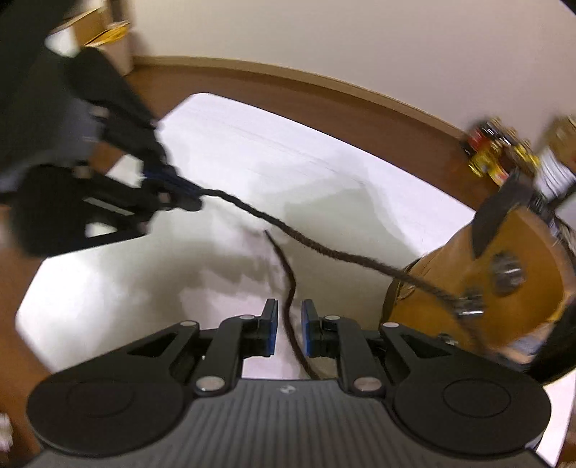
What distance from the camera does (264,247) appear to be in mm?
261

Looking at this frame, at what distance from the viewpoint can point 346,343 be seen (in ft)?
0.243

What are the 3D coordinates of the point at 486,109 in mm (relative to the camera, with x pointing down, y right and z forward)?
(-860, 1277, 1194)

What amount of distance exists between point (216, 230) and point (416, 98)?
1.683 meters

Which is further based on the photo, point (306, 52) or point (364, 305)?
point (306, 52)

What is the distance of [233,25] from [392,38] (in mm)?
942

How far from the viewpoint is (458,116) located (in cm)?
134.9

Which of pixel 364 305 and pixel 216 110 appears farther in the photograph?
pixel 216 110

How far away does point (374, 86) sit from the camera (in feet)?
4.603

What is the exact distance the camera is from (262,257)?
0.257 m

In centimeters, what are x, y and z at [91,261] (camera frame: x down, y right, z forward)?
(1.8, -20.1, 22.5)

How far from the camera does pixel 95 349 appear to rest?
0.195 meters

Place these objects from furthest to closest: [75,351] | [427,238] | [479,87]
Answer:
[479,87] > [427,238] > [75,351]

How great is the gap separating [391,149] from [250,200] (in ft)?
4.168

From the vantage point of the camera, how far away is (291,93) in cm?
142.8

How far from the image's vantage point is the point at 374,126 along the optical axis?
1.374 m

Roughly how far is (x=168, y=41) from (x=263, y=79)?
80.1 centimetres
